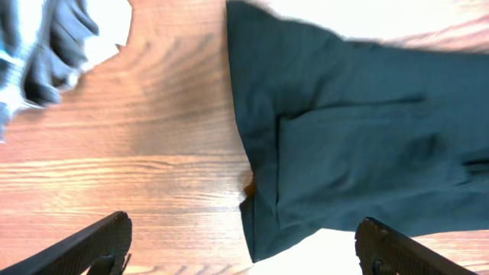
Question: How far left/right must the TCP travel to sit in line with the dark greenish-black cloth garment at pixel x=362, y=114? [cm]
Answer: 11.9 centimeters right

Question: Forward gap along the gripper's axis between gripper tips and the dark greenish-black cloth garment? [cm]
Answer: about 16.6 centimeters

